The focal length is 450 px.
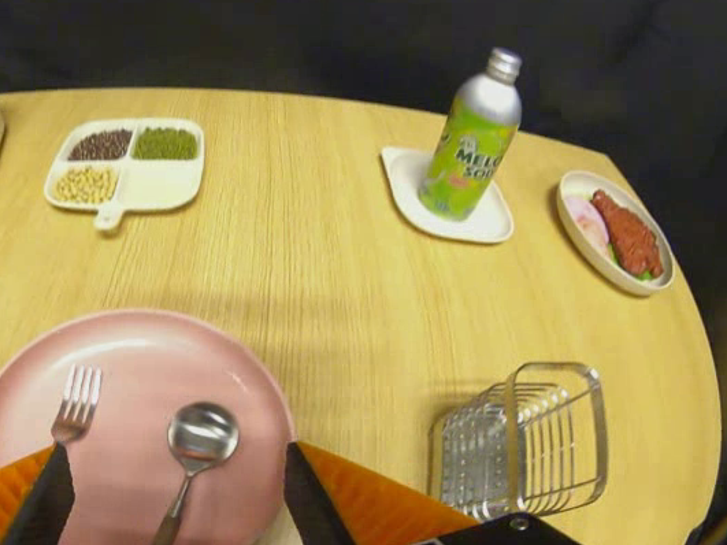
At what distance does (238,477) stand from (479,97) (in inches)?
14.52

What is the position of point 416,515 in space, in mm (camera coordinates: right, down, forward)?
(21, 72, 105)

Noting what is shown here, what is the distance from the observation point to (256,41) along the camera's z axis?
58.3cm

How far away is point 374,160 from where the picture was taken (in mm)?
502

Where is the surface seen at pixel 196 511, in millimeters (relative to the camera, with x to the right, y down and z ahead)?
(-85, 168, 223)

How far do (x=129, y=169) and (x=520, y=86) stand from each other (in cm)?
63.3

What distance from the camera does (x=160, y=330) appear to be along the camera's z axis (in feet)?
0.922

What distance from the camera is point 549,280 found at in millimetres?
437

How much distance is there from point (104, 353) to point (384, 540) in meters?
0.255

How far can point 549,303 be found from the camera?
0.416 m

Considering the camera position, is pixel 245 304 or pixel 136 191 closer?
pixel 245 304

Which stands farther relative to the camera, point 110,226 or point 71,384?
point 110,226

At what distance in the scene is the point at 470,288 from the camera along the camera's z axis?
40.2 cm

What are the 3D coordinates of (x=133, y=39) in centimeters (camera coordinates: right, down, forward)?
(-31.7, -43.0, 54.7)

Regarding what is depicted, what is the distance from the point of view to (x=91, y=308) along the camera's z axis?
11.61 inches

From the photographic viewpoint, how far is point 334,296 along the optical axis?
14.21 inches

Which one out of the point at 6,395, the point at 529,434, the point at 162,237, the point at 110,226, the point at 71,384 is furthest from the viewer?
the point at 162,237

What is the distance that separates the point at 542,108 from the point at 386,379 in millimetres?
644

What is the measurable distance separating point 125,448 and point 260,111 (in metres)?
0.475

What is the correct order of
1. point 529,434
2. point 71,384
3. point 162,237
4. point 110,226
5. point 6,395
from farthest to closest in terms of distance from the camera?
point 162,237
point 110,226
point 529,434
point 71,384
point 6,395

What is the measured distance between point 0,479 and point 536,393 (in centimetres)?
29.8

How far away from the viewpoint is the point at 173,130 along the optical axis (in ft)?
1.473

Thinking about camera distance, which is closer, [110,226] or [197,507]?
[197,507]
